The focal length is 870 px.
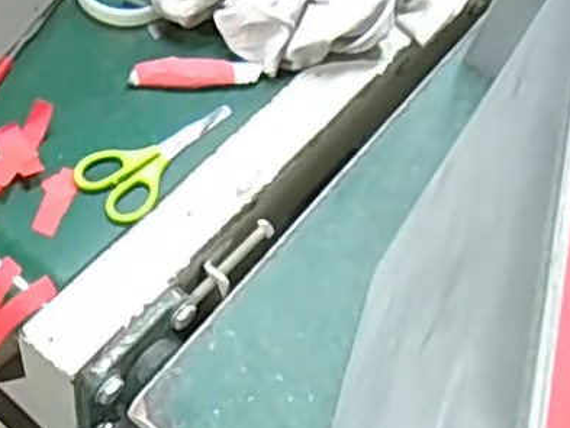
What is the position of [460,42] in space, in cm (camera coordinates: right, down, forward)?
(14.3, -14.1, 73.6)

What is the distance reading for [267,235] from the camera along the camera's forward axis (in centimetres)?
62.3

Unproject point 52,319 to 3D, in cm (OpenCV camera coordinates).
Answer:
(-14.6, 6.7, 54.0)

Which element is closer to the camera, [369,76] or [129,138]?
[129,138]

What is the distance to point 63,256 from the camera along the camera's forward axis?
57.0 centimetres

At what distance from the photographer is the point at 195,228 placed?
59.4 cm

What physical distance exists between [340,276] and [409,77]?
8.02 inches

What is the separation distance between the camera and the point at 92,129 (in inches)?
24.81

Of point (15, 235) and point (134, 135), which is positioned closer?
point (15, 235)

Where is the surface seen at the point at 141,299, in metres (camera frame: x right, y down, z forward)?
(-0.093, 0.055, 0.557)

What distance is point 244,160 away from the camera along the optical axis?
63.1 centimetres

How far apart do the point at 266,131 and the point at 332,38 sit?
0.299 ft

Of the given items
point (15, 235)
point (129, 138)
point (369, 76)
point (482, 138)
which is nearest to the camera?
point (482, 138)

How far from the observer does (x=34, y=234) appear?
573 millimetres

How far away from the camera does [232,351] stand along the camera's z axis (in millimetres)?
565

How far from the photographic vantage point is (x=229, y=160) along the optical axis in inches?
24.80

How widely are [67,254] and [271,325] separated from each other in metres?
0.144

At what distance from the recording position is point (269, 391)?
554 millimetres

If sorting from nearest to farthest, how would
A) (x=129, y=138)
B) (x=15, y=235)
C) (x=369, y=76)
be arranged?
1. (x=15, y=235)
2. (x=129, y=138)
3. (x=369, y=76)

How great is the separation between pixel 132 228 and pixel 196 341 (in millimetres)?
89

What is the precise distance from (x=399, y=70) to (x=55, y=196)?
30.4 cm

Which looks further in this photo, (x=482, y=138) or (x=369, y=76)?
(x=369, y=76)
